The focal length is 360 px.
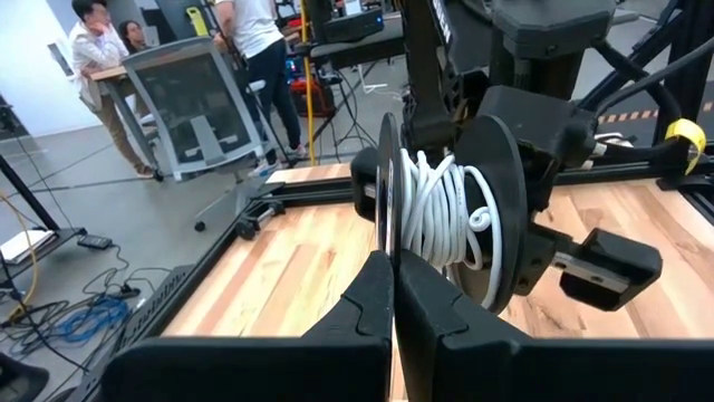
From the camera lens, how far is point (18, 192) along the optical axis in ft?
7.993

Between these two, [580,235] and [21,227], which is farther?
[21,227]

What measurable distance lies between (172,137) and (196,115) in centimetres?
19.3

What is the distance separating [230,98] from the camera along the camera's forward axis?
2105 millimetres

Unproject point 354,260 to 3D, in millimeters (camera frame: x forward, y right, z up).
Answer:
(567, -9, -88)

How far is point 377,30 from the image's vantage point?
3.181 feet

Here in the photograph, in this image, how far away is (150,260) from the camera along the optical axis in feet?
7.257

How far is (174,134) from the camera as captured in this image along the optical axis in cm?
208.2

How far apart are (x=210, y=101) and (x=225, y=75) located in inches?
7.06

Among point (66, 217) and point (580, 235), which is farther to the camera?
point (66, 217)

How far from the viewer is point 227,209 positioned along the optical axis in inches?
101.37

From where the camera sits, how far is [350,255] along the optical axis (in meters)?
0.580

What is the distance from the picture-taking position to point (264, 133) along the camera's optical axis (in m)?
2.317

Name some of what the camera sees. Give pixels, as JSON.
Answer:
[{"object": "black spool", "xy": [509, 212]}]

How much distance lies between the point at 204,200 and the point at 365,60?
220.5 centimetres

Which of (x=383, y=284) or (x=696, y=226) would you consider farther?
(x=696, y=226)

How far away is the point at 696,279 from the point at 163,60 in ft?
7.507

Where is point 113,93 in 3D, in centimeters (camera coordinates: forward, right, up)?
(294.2, -202.8, 91.4)
